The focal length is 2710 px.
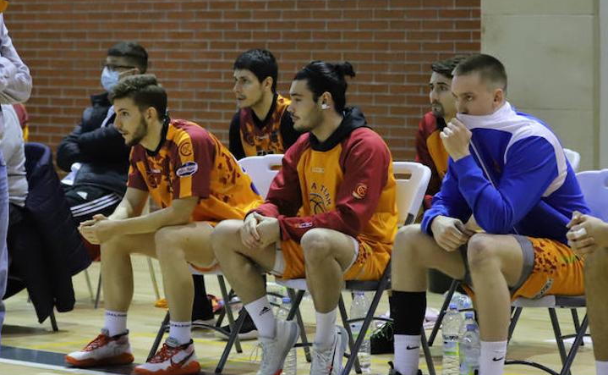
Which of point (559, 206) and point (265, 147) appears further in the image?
point (265, 147)

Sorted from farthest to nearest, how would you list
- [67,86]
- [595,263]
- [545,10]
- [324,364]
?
[67,86] > [545,10] > [324,364] > [595,263]

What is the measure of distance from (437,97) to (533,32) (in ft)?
16.3

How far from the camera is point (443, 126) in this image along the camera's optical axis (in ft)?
41.0

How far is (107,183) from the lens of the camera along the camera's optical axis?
49.0ft

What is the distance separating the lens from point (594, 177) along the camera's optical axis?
10739mm

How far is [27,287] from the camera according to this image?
1323 centimetres

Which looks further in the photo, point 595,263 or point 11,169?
point 11,169

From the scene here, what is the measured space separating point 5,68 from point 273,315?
304cm

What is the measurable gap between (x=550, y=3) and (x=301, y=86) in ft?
20.9

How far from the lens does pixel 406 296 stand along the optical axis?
32.5 ft

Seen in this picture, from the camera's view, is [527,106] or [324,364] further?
[527,106]

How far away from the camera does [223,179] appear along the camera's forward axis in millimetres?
11978

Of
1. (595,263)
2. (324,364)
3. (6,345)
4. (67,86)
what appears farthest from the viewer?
(67,86)

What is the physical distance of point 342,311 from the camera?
37.2 ft

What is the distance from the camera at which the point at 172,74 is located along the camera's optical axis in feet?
65.2

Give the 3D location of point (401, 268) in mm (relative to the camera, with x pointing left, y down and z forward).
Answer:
(-354, 295, 9855)

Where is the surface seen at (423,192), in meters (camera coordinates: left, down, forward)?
(-0.49, 0.02, 11.15)

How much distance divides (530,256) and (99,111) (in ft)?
20.7

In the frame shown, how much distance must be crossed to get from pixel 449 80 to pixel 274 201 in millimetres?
1211

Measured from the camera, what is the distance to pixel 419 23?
17894 mm

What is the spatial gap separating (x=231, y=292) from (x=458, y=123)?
4.02 metres

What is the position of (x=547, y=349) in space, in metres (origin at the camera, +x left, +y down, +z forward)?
(-1.14, 0.75, 12.63)
